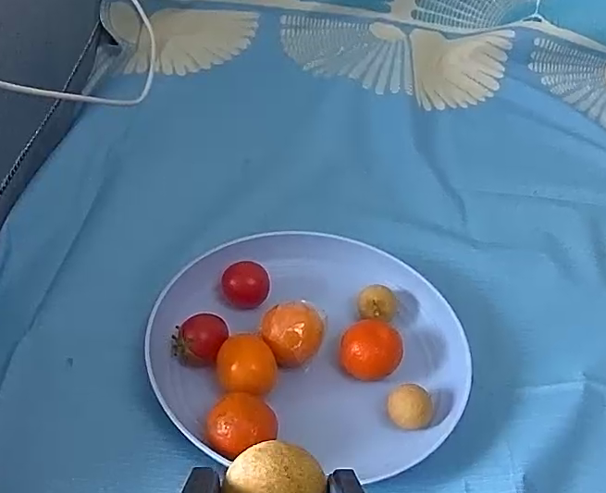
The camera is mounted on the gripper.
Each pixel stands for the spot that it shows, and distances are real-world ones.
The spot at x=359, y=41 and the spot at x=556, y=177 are 26.3 cm apart.
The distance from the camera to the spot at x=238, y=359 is 38.6 cm.
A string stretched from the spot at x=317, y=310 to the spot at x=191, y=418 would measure 12.1 cm.
